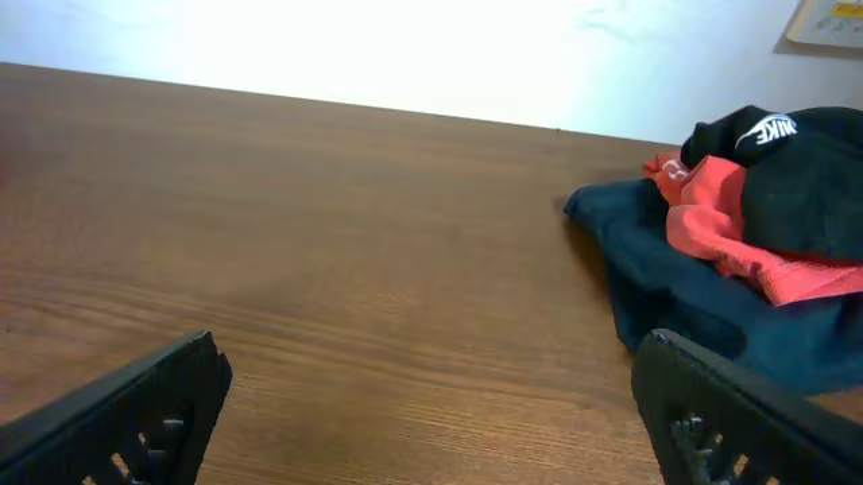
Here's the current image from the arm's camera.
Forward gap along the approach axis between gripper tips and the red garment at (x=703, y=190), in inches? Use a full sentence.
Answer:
Looking down the gripper's axis, the fingertips are behind the red garment at (x=703, y=190) by 9.3 in.
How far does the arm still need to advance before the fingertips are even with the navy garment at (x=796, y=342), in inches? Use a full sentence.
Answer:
Only counting the approach direction, the navy garment at (x=796, y=342) is forward of the fingertip plane by 5.4 in.
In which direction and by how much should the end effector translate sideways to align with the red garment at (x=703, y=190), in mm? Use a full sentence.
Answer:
Relative to the jaws, the side-to-side position of the red garment at (x=703, y=190) is 202 mm to the right.
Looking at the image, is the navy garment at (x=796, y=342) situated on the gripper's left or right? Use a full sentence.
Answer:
From the hand's current position, the navy garment at (x=796, y=342) is to the right.
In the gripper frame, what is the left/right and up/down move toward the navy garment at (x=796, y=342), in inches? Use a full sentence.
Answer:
The sideways and vertical offset from the gripper's axis to the navy garment at (x=796, y=342) is 8.5 in to the right and 3.5 in down.
